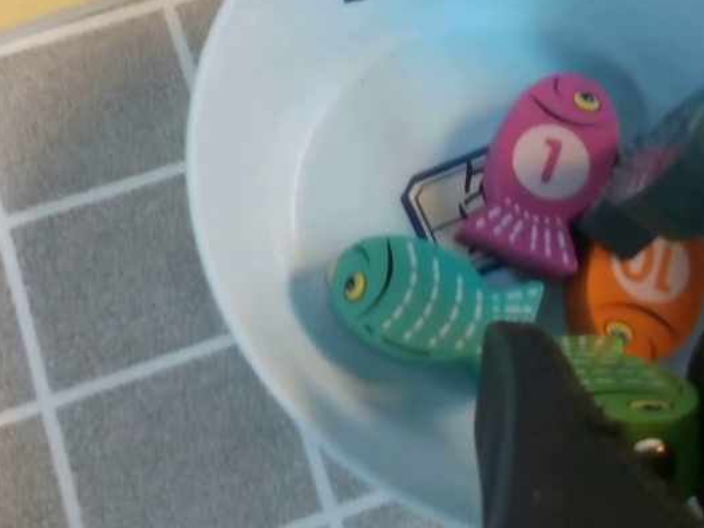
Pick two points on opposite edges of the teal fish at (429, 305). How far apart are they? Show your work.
Real span ≈ 2.2 cm
Edges: (410, 360), (449, 252)
Apparent span = √((449 - 410)² + (360 - 252)²) = 115 px
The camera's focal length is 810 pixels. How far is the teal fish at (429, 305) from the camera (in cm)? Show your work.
Depth = focal length · real span / apparent span = 810 · 2.2 / 115 = 15.5 cm
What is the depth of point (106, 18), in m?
0.183
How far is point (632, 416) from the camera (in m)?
0.106
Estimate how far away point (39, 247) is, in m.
0.169
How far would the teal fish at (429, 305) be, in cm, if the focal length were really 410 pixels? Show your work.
Depth = focal length · real span / apparent span = 410 · 2.2 / 115 = 7.8 cm
